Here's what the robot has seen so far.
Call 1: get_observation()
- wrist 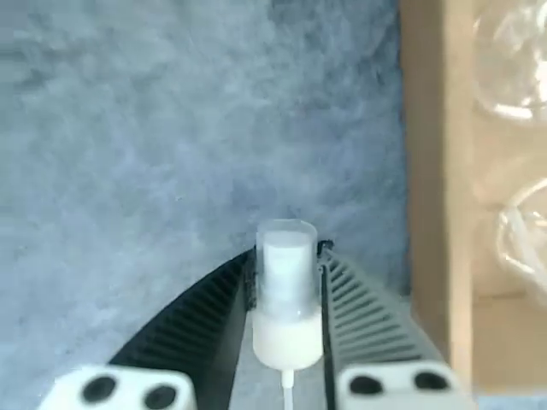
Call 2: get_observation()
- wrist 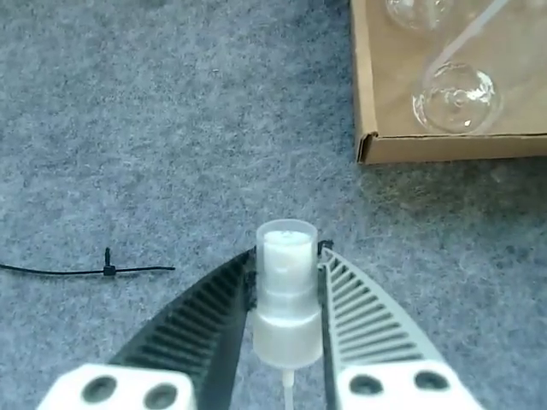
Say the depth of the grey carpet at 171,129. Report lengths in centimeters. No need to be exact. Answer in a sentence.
The grey carpet at 171,129 lies at roughly 20 cm from the camera.
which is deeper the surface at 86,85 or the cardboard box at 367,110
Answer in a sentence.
Of the pair the surface at 86,85 and the cardboard box at 367,110, the one farther out is the surface at 86,85.
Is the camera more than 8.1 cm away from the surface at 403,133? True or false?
true
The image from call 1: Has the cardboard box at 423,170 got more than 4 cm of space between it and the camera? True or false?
true
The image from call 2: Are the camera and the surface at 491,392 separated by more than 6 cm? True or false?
true
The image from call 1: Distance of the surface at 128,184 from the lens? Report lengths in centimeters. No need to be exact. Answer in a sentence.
From the lens, the surface at 128,184 is about 12 cm away.
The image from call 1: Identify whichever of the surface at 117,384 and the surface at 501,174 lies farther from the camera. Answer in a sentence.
Ranking the surface at 117,384 and the surface at 501,174 by depth, the farther comes out as the surface at 501,174.
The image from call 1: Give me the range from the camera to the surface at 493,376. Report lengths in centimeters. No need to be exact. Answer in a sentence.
The scene depth at the surface at 493,376 is 11 cm.
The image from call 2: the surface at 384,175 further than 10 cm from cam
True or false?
true
